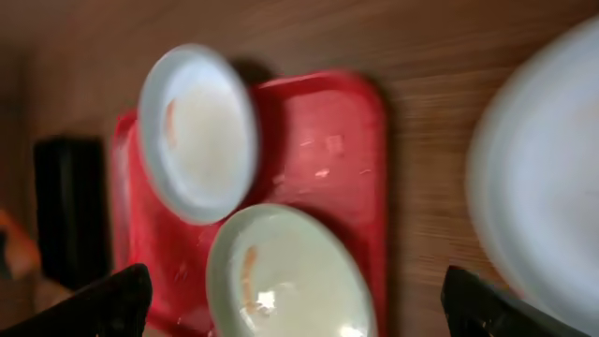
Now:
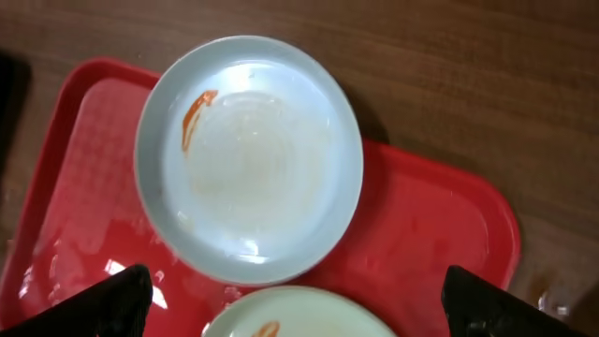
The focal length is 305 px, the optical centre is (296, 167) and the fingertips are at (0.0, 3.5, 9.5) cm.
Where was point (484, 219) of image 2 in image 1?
[351, 101]
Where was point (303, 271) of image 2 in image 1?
[241, 192]
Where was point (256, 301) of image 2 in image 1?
[233, 230]
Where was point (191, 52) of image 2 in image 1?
[146, 84]
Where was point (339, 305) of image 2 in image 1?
[282, 214]
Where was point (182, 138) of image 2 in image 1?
[169, 140]
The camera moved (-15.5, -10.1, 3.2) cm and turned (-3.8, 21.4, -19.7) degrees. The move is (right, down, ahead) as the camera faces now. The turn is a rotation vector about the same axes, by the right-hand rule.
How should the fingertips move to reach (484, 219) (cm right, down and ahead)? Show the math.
Same point in image 1: (351, 101)
Lens distortion: small
Without the rotation = (351, 101) rotated by (3.8, -21.4, 19.7) degrees = (261, 84)
Shift in x = 261 - 484 = -223 px
Pixels from centre = 261 - 296 = -35 px
Depth = (focal length · move right - pixels from centre · move ahead) / shift = (305 · (-15.5) - (-35) · 3.2) / (-223) = (-4727.5 - (-112)) / (-223) = -4615.5 / (-223) = 20.7 cm
Right of the camera ≈ 12.9 cm
Down from the camera ≈ 3.6 cm
From the fingertips = (right, down, depth) - fingertips = (12.9, 3.6, 20.7) - (0.0, 3.5, 9.5) = (12.9, 0.1, 11.2) cm
Is that point where the fingertips would close? no
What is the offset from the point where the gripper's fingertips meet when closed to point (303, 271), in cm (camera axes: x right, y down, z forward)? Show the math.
Same point in image 1: (241, 192)
Lens distortion: small
Without the rotation = (241, 192) rotated by (3.8, -21.4, 19.7) degrees = (108, 129)
Shift in x = 108 - 303 = -195 px
Pixels from centre = 108 - 296 = -188 px
Depth = (focal length · move right - pixels from centre · move ahead) / shift = (305 · (-15.5) - (-188) · 3.2) / (-195) = (-4727.5 - (-601.6)) / (-195) = -4125.9 / (-195) = 21.2 cm
Right of the camera = (x - centre x) · depth / focal length = (303 - 296) · 21.2 / 305 = 0.5 cm
Down from the camera = (y - centre y) · depth / focal length = (271 - 167) · 21.2 / 305 = 7.2 cm
From the fingertips = (right, down, depth) - fingertips = (0.5, 7.2, 21.2) - (0.0, 3.5, 9.5) = (0.5, 3.7, 11.7) cm
Is that point where the fingertips would close? no
